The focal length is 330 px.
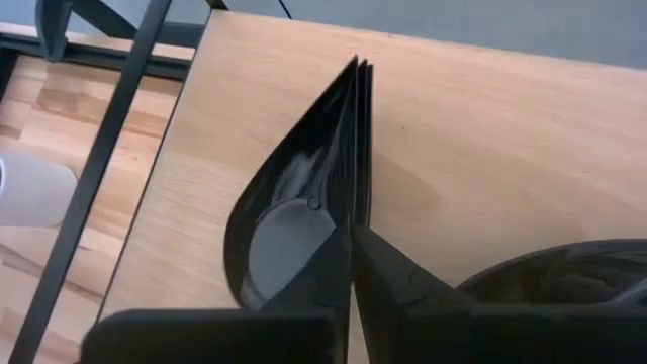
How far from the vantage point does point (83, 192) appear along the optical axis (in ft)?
0.45

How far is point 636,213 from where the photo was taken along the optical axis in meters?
0.12

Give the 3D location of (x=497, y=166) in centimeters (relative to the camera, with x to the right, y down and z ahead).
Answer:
(7.1, -0.7, 13.1)

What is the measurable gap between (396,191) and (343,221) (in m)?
0.03

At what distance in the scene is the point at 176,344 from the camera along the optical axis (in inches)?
1.39

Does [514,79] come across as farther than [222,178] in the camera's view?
No

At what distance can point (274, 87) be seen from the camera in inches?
6.42

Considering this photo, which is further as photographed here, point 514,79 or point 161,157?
point 161,157

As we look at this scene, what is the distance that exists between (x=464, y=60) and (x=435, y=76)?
0.54 inches

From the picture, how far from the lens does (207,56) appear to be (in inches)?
6.95

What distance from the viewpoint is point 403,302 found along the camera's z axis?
0.06m

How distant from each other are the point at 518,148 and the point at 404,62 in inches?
2.37

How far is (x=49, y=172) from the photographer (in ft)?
1.14

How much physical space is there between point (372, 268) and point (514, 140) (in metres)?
0.09

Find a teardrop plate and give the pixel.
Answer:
(288, 206)

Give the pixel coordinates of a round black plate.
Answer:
(566, 273)

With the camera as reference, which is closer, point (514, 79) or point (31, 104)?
point (514, 79)

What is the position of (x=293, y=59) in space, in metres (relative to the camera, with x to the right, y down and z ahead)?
(-0.014, -0.062, 0.163)

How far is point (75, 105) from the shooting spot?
39.5 cm
